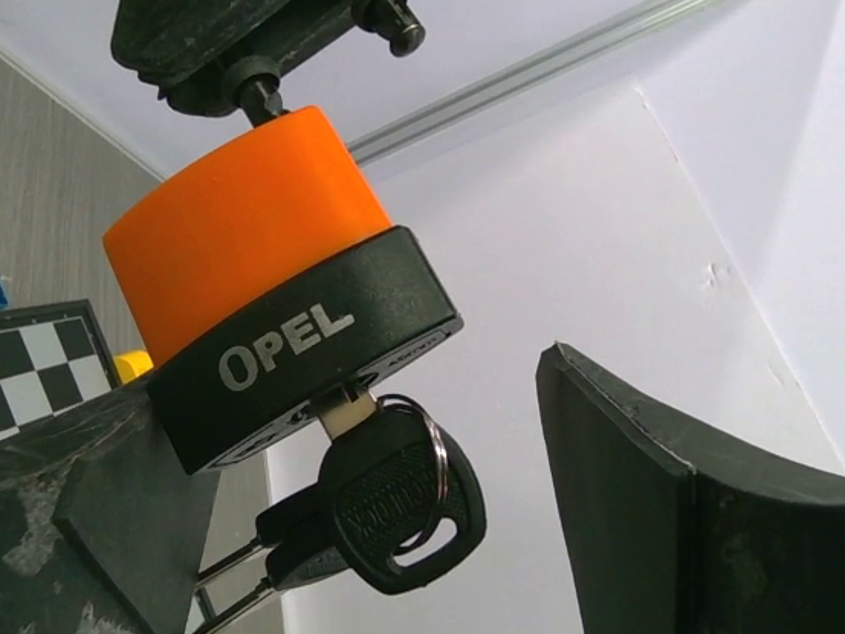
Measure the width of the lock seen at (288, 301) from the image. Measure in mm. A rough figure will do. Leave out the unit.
41
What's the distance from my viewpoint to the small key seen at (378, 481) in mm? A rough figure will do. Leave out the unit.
90
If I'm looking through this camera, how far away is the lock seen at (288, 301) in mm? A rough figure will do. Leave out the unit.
90
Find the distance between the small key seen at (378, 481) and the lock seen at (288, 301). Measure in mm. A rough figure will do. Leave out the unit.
27
